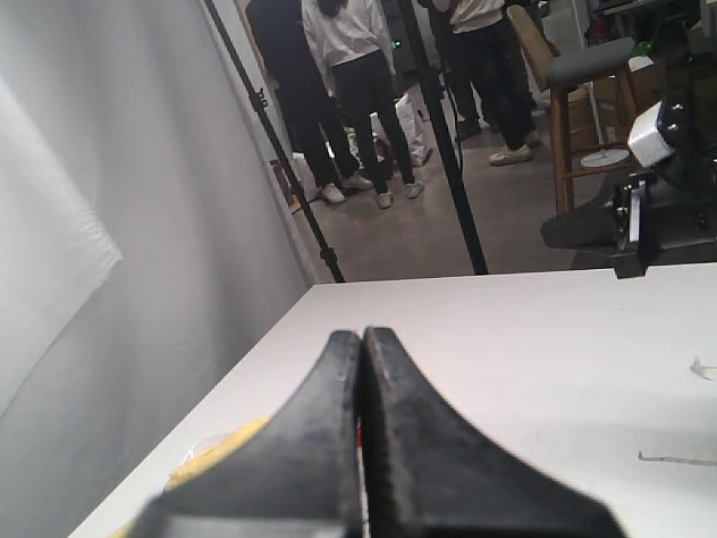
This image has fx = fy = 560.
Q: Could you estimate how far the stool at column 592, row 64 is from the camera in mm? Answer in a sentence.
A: Judging by eye, the stool at column 592, row 64 is 2182 millimeters from the camera.
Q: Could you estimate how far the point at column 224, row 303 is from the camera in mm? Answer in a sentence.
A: Judging by eye, the point at column 224, row 303 is 1049 millimeters from the camera.
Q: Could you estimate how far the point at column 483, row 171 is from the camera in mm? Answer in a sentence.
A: Judging by eye, the point at column 483, row 171 is 3732 millimeters from the camera.
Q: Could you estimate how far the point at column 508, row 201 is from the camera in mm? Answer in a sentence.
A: Judging by eye, the point at column 508, row 201 is 3127 millimeters from the camera.
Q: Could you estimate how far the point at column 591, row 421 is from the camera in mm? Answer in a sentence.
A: Judging by eye, the point at column 591, row 421 is 564 millimeters from the camera.
